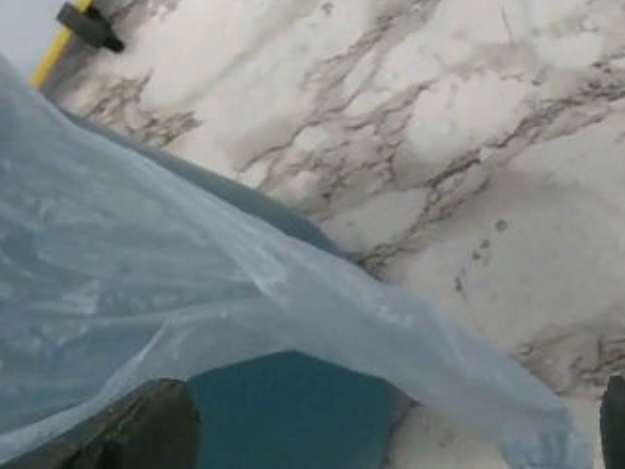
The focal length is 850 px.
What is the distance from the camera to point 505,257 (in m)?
0.395

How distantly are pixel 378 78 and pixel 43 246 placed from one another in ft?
0.896

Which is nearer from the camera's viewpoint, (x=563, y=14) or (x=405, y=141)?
(x=563, y=14)

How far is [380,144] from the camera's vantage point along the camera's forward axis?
1.461ft

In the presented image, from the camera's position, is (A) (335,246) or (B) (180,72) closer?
(A) (335,246)

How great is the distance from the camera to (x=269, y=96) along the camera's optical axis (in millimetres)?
494

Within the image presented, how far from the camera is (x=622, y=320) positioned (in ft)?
1.174

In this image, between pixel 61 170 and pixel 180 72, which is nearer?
pixel 61 170

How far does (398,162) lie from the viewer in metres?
0.438

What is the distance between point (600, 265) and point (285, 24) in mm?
234

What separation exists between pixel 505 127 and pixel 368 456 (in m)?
0.171

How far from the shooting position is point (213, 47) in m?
0.525

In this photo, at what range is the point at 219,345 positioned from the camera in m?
0.210

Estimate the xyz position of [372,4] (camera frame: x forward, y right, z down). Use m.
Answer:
(0.463, 0.034, -0.123)

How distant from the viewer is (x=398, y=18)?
452 mm

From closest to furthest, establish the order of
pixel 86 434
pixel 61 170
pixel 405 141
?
pixel 86 434
pixel 61 170
pixel 405 141

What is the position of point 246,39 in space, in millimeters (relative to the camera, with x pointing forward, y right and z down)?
(511, -36, -113)

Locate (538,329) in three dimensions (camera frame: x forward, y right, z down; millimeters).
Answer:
(379, 105, 44)

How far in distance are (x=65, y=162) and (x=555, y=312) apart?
0.790 ft

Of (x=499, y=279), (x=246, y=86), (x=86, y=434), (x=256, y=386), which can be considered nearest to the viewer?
(x=86, y=434)

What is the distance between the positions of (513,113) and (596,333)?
11.4 centimetres

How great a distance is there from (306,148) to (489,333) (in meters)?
0.150

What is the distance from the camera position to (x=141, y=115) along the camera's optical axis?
0.551 metres
